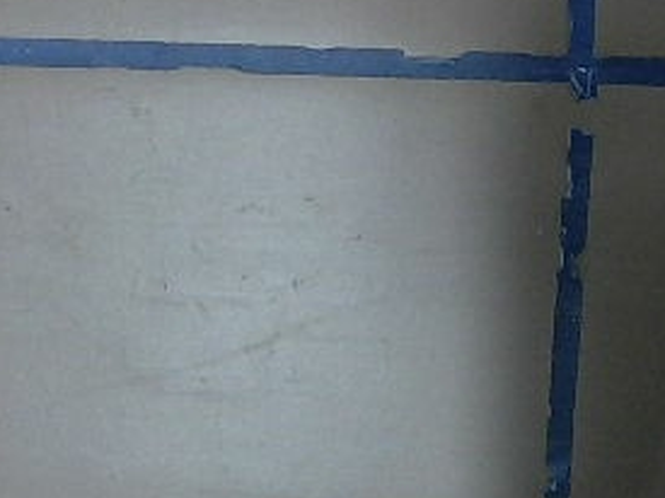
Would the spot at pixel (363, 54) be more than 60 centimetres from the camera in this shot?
No.

